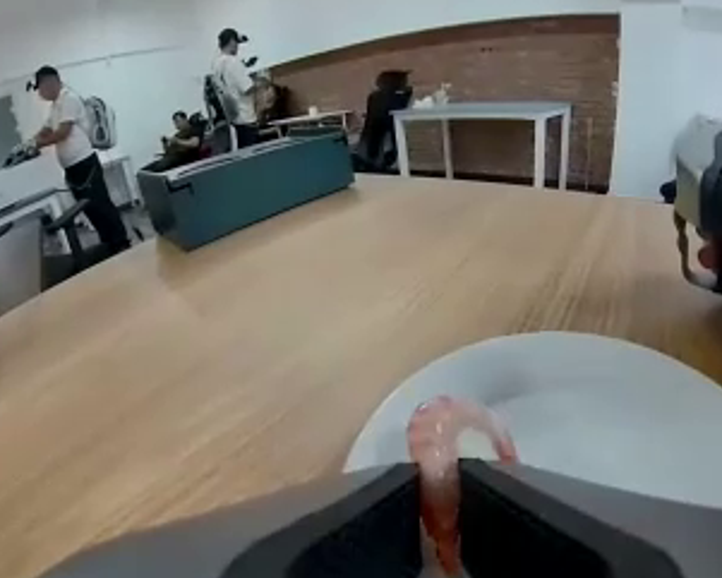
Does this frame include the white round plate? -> Yes.
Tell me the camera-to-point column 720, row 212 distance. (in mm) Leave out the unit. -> 85
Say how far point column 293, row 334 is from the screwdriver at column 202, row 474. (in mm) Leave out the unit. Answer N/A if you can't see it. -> N/A
